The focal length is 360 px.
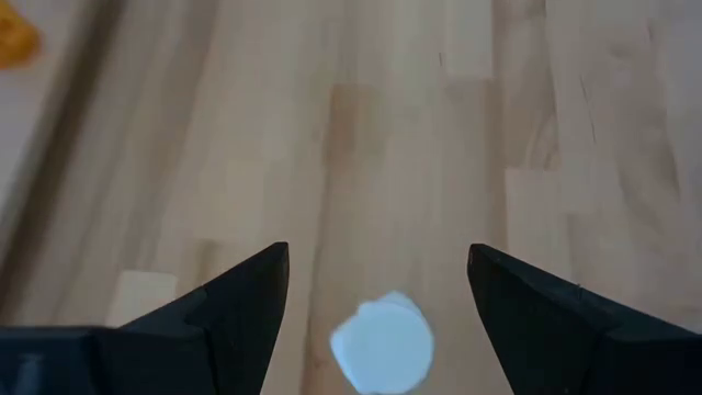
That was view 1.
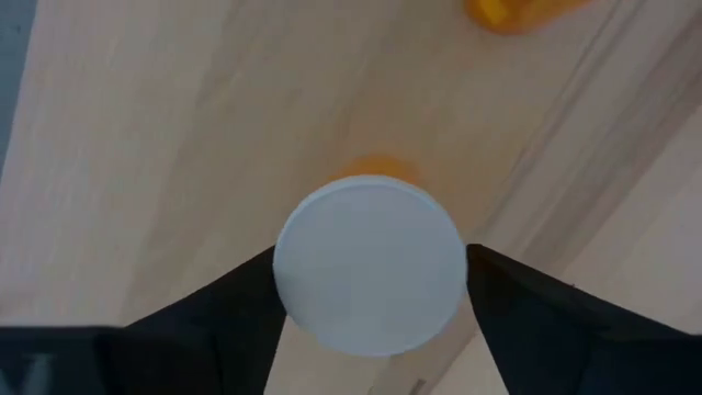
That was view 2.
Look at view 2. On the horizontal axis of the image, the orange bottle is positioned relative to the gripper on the right.
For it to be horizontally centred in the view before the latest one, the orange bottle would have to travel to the right.
